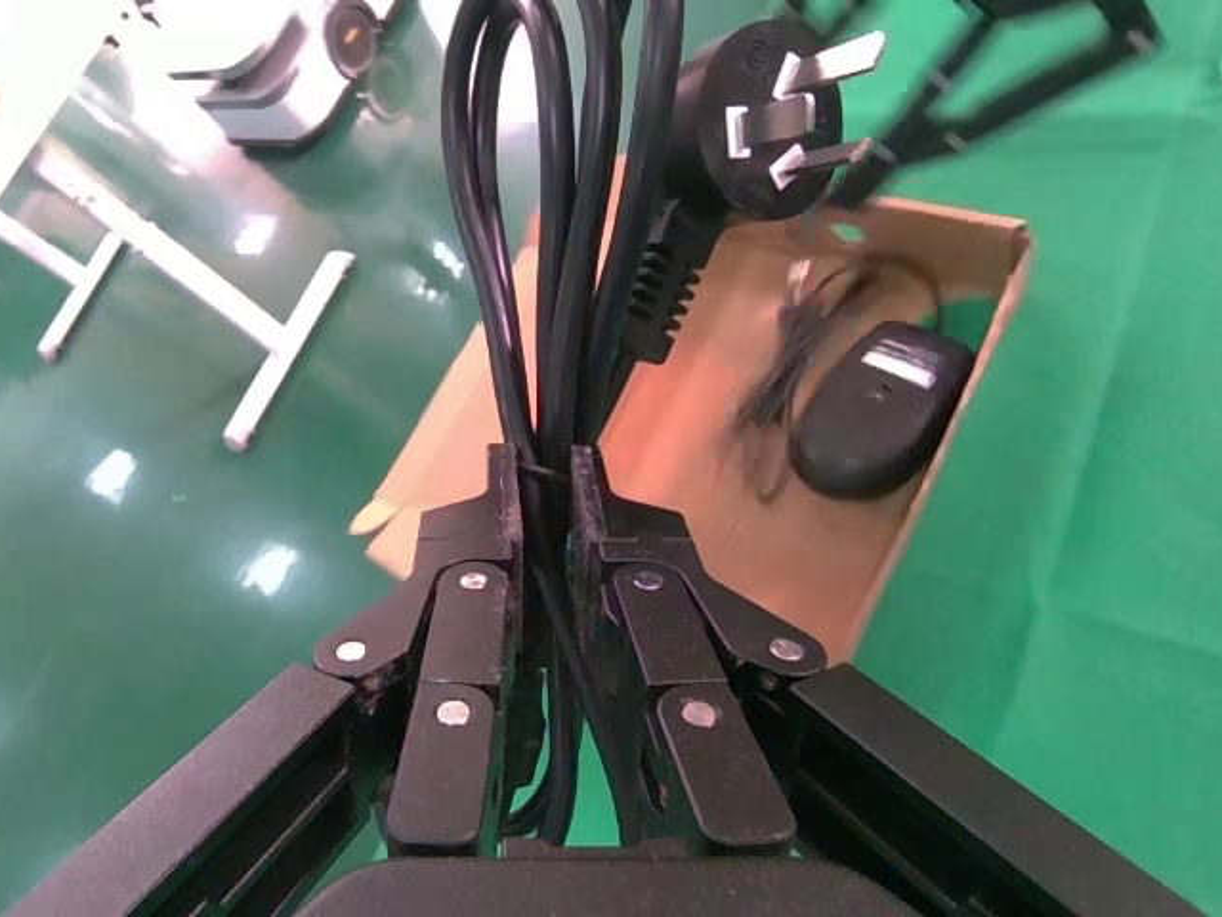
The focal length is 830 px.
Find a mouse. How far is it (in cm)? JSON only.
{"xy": [877, 381], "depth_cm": 40.5}
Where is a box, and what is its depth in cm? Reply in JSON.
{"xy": [827, 553], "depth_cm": 40.3}
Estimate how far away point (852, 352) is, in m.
0.420
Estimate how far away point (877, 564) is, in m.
0.390
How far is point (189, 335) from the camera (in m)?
2.091
